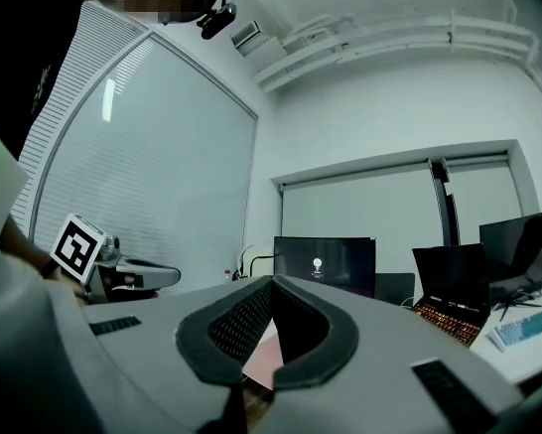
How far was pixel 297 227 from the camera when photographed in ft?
4.33

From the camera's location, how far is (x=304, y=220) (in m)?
1.29

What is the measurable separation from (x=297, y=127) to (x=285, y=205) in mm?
799

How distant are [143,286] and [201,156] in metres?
0.87

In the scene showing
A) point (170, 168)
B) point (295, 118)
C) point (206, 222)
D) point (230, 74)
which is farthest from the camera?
point (295, 118)

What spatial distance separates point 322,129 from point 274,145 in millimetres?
519

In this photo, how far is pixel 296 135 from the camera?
1328 mm

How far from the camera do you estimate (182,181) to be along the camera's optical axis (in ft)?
2.45

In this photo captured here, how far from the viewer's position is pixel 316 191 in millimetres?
1271

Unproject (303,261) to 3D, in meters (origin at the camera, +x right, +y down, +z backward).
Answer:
(0.192, 0.270, -0.879)

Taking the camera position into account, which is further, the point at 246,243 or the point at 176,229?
the point at 246,243

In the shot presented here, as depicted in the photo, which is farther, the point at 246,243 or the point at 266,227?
the point at 266,227

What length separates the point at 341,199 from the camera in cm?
112.7

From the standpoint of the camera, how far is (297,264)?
35.49 inches

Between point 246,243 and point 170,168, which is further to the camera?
point 246,243

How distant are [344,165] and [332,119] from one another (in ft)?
1.58

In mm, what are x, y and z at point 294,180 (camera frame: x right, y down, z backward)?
(222, -347, -1377)

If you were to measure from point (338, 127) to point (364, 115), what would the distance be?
252 millimetres

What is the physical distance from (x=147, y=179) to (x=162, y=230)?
265 millimetres

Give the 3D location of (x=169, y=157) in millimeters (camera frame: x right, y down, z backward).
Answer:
(-553, -312, -679)

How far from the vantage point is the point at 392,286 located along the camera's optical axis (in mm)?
671

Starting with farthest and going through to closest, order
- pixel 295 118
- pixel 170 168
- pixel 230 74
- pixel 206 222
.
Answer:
pixel 295 118 → pixel 230 74 → pixel 206 222 → pixel 170 168

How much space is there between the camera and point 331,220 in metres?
1.15
